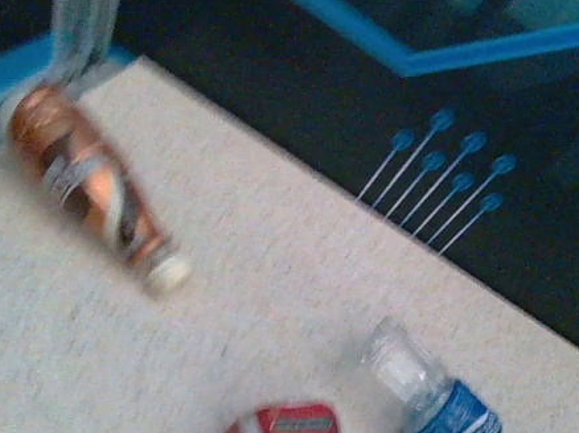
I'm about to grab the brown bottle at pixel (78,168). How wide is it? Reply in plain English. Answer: A gripper closing on the brown bottle at pixel (78,168) needs an opening of about 5.1 cm.
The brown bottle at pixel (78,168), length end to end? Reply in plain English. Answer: Measured end to end, the brown bottle at pixel (78,168) is approximately 16.5 cm.
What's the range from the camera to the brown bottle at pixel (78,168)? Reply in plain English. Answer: Looking through the camera, the brown bottle at pixel (78,168) is about 34.0 cm away.
